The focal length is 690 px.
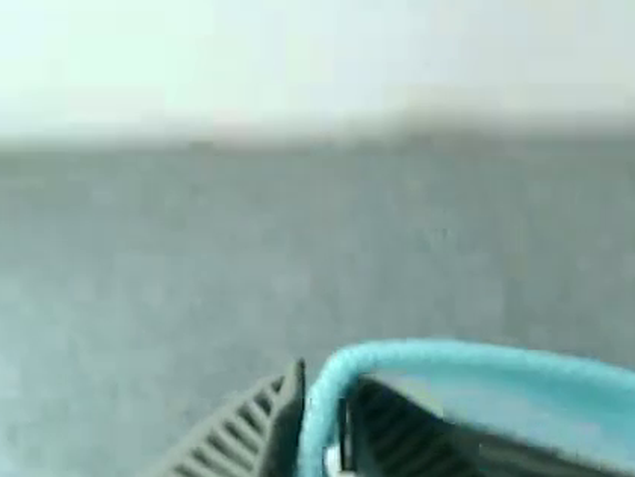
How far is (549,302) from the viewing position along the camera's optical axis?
1.220 feet

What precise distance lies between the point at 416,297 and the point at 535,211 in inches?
3.68

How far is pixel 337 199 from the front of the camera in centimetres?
42.0

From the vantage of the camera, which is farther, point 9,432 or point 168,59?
point 168,59

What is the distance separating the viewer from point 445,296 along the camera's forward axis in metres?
0.38

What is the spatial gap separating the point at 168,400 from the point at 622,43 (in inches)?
13.78

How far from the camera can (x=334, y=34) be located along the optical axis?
0.45m

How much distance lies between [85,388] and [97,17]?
0.779 ft

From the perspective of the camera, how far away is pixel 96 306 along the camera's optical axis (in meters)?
0.38

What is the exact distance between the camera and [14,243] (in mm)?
402

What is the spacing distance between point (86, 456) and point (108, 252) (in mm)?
116

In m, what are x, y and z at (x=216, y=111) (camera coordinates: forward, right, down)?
(0.471, -0.067, -0.084)

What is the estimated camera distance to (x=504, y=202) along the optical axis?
0.41 metres

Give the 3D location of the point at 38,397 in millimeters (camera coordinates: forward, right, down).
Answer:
(346, -136, 78)

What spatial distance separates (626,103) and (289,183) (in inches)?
9.07

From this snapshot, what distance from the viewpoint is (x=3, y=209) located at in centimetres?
42.0

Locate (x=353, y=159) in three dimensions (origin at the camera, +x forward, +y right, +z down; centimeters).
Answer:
(43.8, 2.3, -5.0)

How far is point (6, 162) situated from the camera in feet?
1.47

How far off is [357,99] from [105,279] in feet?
0.65

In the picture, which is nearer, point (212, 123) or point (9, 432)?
point (9, 432)
